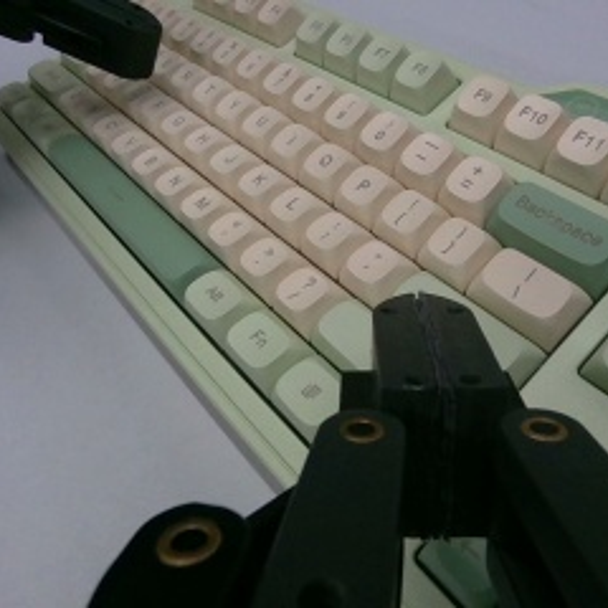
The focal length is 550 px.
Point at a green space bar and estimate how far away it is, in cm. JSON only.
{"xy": [178, 259], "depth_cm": 17.4}
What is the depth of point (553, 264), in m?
0.14
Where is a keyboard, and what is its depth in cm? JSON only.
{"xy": [323, 173], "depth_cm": 17.8}
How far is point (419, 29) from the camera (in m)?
0.27
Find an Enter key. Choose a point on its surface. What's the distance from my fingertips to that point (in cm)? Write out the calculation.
Where the fingertips would meet: pixel (412, 335), depth ≈ 11.2 cm
Enter key: pixel (538, 224), depth ≈ 14.4 cm
Forward = object depth - fingertip depth = 14.4 - 11.2 = 3.2 cm
Right of the fingertips ≈ 3.5 cm
Down from the fingertips ≈ -2.7 cm
Total distance = √(forward² + right² + down²) = √(3.2² + 3.5² + (-2.7)²) = 5.5 cm
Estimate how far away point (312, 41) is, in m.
0.21
